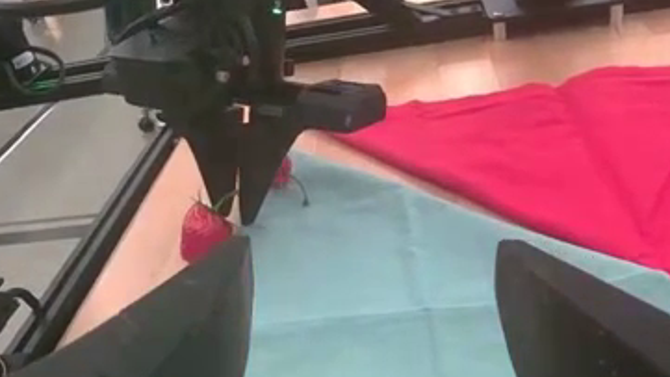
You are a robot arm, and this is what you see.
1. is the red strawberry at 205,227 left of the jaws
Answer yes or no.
Yes.
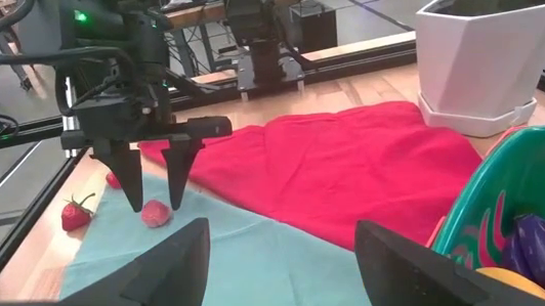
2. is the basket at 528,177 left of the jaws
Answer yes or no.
No.
